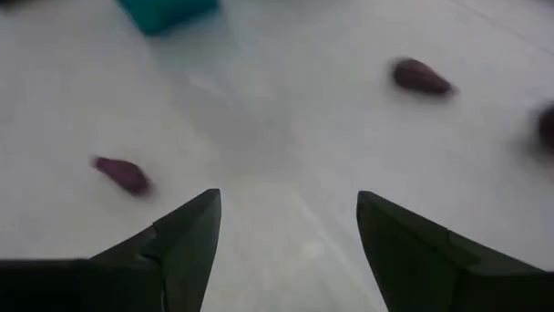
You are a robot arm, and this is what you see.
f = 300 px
**How far away along the pointing direction is the small purple eggplant at x=123, y=171 from the gripper fingertips?
[A] 0.189 m
[B] 0.130 m
[C] 0.090 m**
B

**Relative to my gripper, is the small purple eggplant at x=123, y=171 on the left or the right?
[A] right
[B] left**
B

